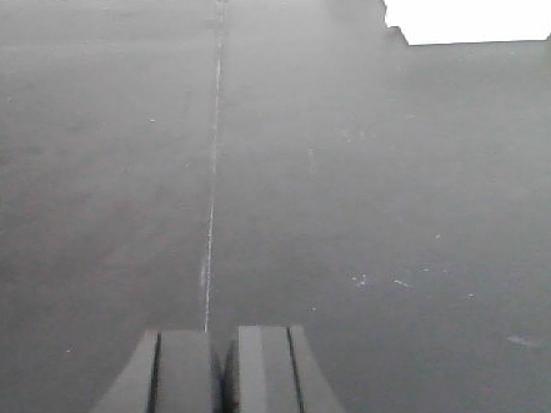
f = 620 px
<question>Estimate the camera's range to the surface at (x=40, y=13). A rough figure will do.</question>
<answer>Approx. 69 centimeters</answer>
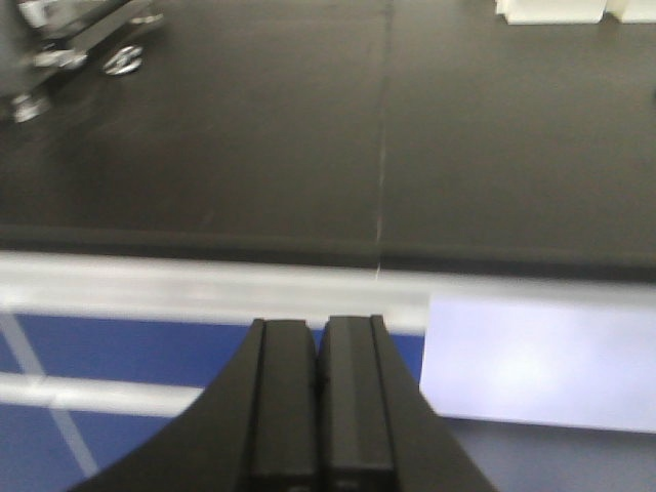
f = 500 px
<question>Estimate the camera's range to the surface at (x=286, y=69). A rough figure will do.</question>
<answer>Approx. 65 centimeters</answer>
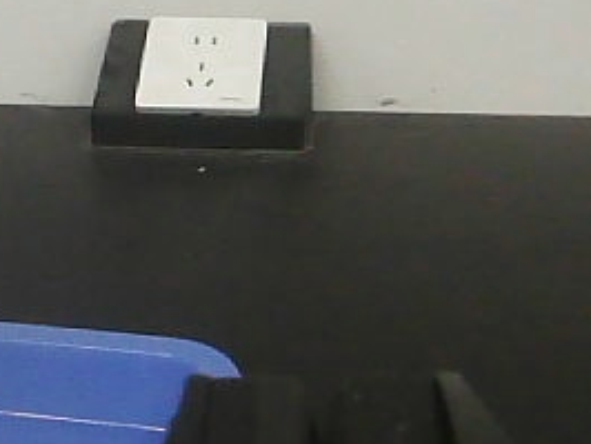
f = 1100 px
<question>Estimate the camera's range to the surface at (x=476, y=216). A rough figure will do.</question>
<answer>Approx. 64 centimeters</answer>
